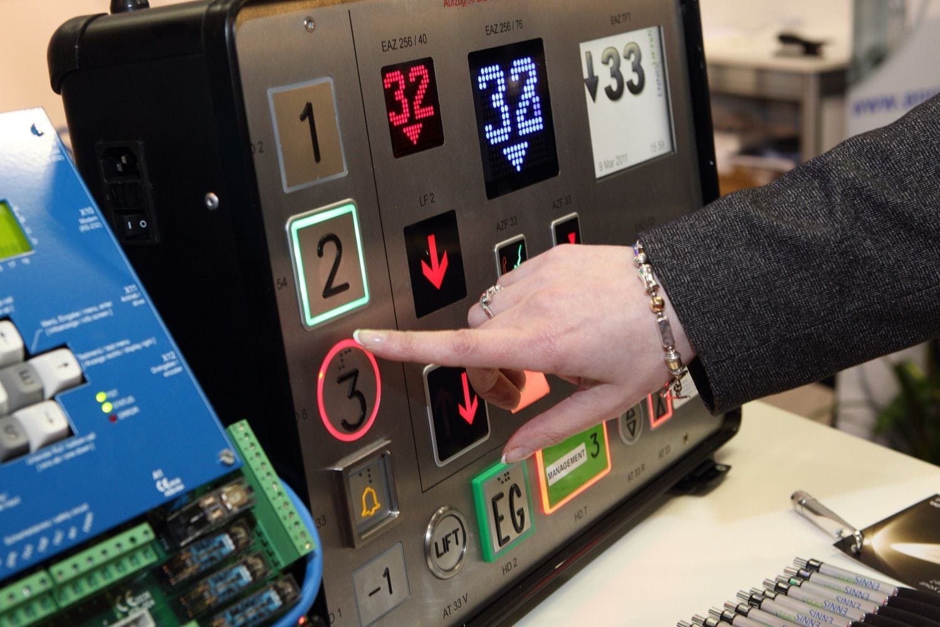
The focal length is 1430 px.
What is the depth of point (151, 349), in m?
0.531
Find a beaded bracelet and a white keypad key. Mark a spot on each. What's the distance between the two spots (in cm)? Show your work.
Beaded bracelet: at (662, 324), depth ≈ 61.3 cm
White keypad key: at (43, 424), depth ≈ 50.1 cm
Gap in the image plane ≈ 23.4 cm
Depth gap = 61.3 - 50.1 = 11.2 cm
Distance = √(gap in the image plane² + depth gap²) = √(23.4² + 11.2²) = 25.9 cm
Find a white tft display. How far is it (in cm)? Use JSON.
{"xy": [627, 99], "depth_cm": 74.1}
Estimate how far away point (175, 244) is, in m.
0.584
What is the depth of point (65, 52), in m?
0.592
